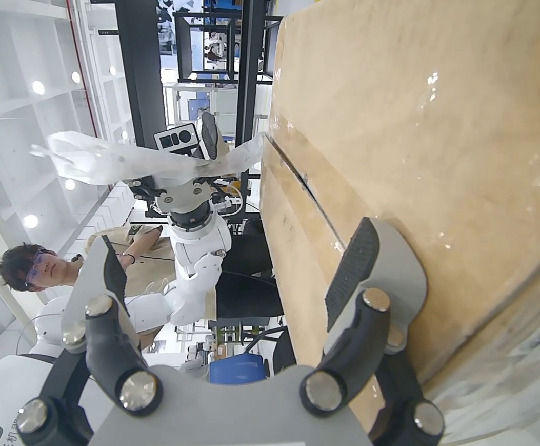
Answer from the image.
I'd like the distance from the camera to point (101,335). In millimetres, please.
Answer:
I'd say 64 millimetres.
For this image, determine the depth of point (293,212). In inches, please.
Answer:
I'd say 8.6 inches.
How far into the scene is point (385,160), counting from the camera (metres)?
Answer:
Looks like 0.106 metres.
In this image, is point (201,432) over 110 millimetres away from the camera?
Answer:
No
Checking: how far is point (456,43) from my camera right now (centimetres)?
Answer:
It's about 7.0 centimetres away.
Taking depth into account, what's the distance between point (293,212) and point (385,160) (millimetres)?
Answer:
Looks like 119 millimetres.
